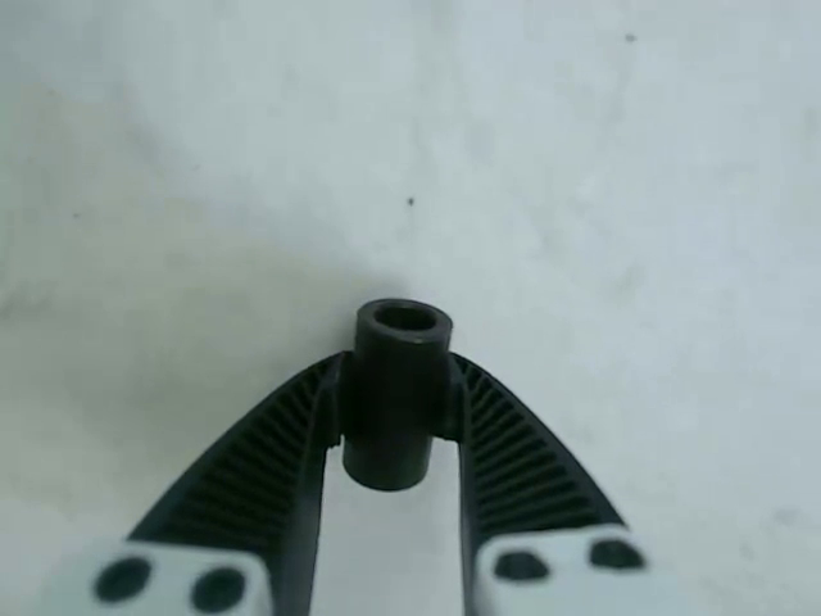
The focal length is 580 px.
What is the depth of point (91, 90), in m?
0.110
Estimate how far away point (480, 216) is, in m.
0.117
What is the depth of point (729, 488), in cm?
13.9
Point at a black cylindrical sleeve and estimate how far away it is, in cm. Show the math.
Location: (398, 424)
Opposite edges: (385, 489), (408, 300)
Size in pixels = sqrt((408 - 385)**2 + (489 - 300)**2) = 190 px
True size ~ 4.0 cm
Distance = focal length * true size / size in pixels = 580 * 4.0 / 190 = 12.2 cm
